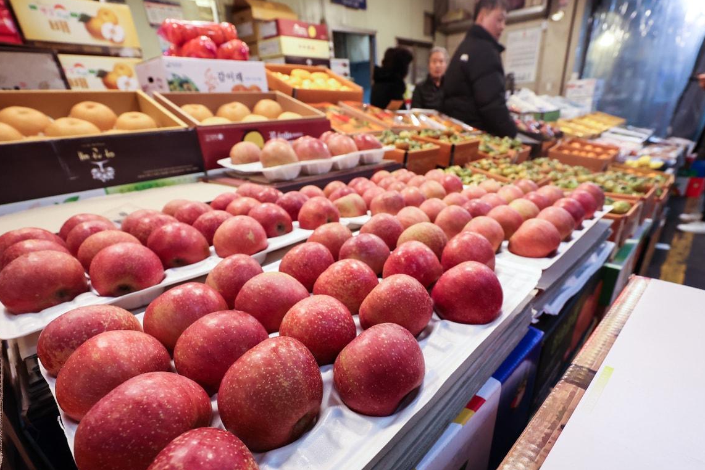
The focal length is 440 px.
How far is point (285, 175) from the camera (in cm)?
94.6
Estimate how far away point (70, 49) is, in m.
1.311
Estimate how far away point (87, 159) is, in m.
0.856
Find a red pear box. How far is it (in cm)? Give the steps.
Position in the image: (243, 130)
Edge pixels: (155, 97), (329, 123)
Apparent size = sqrt((329 - 155)**2 + (123 - 97)**2) = 176 px
Actual size ~ 44.0 cm
Distance = focal length * actual size / apparent size = 440 * 44.0 / 176 = 110.0 cm
